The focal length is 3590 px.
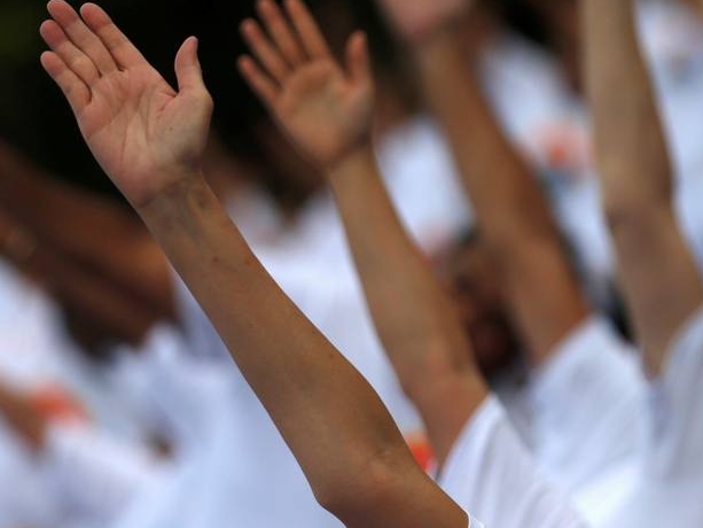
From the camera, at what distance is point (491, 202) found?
6191 millimetres

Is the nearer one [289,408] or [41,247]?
[289,408]

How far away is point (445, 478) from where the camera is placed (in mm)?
4842

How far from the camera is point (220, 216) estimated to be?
381 cm

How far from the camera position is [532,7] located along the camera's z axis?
18.2 m

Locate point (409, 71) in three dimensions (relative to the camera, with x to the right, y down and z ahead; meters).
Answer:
(0.27, -0.90, 16.82)

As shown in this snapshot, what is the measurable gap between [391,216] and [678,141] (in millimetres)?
7715

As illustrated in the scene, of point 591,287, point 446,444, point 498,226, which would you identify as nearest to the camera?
point 446,444

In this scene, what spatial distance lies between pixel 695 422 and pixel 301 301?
1.30m

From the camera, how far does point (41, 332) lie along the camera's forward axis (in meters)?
10.9

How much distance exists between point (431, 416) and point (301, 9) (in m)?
0.60

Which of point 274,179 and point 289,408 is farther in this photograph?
point 274,179

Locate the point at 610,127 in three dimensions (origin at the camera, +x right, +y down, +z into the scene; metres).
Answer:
(0.41, -0.22, 5.68)

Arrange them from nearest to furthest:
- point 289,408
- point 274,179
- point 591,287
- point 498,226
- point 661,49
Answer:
1. point 289,408
2. point 498,226
3. point 591,287
4. point 661,49
5. point 274,179

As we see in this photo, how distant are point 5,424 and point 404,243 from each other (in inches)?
155

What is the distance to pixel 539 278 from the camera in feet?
20.5

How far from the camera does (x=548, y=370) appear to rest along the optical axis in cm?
639

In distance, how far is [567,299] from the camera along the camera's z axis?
631cm

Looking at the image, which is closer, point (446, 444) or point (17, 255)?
point (446, 444)

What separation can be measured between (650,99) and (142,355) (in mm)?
2485

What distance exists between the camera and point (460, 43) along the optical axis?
665cm

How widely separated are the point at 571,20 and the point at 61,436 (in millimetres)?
5942

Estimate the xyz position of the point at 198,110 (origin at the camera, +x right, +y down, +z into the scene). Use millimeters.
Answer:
(-163, -163, 3837)
